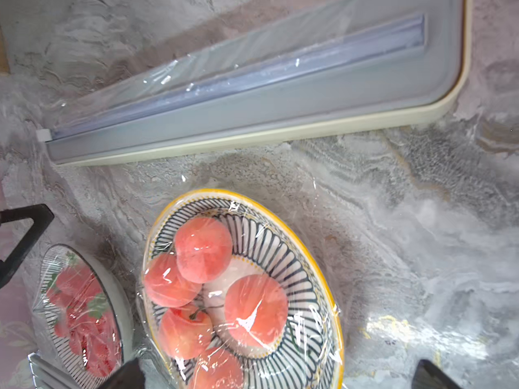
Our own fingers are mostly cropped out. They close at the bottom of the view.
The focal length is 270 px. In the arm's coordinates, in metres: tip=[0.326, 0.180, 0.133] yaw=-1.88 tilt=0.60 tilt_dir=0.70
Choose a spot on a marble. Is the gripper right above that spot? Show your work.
Marble: at (482, 227)
Spot straight below the gripper: (360, 270)
Error right in the picture ≈ 0.067 m
Error up in the picture ≈ 0.036 m
Picture right, in the arm's axes = (cos(yaw), sin(yaw)) = (cos(-1.88), sin(-1.88)) = (-0.304, -0.953)
Picture up, in the arm's axes = (-sin(yaw), cos(yaw)) = (0.953, -0.304)
Move = error right × picture right + error up × picture up = 0.067 × (-0.304, -0.953) + 0.036 × (0.953, -0.304) = (0.014, -0.075) m
Target = tip + move = (0.326, 0.180) + (0.014, -0.075) = (0.340, 0.105) m
Length of the move = √(0.014² + (-0.075)²) = 0.076 m
Lined up (within 0.02 m)? 0.076 ≥ 0.02, so no
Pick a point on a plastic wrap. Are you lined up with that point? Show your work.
Plastic wrap: at (245, 329)
Spot straight below the gripper: (360, 270)
Error right in the picture ≈ -0.068 m
Error up in the picture ≈ -0.039 m
Picture right, in the arm's axes = (cos(yaw), sin(yaw)) = (cos(-1.88), sin(-1.88)) = (-0.304, -0.953)
Picture up, in the arm's axes = (-sin(yaw), cos(yaw)) = (0.953, -0.304)
Move = error right × picture right + error up × picture up = -0.068 × (-0.304, -0.953) + (-0.039) × (0.953, -0.304) = (-0.016, 0.077) m
Target = tip + move = (0.326, 0.180) + (-0.016, 0.077) = (0.310, 0.257) m
Length of the move = √((-0.016)² + 0.077²) = 0.079 m
Lined up (within 0.02 m)? 0.079 ≥ 0.02, so no
